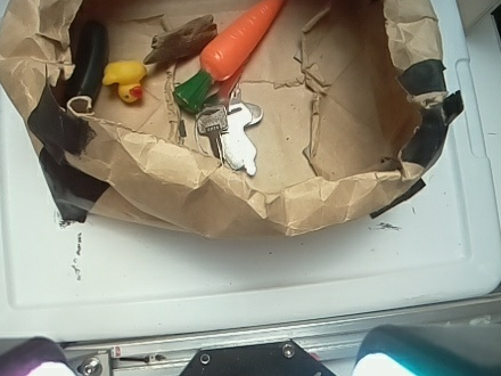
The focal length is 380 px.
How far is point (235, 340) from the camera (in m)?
0.28
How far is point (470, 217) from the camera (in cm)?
28.3
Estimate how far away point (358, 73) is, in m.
0.29
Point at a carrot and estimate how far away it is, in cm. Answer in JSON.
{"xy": [223, 56], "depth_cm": 28.0}
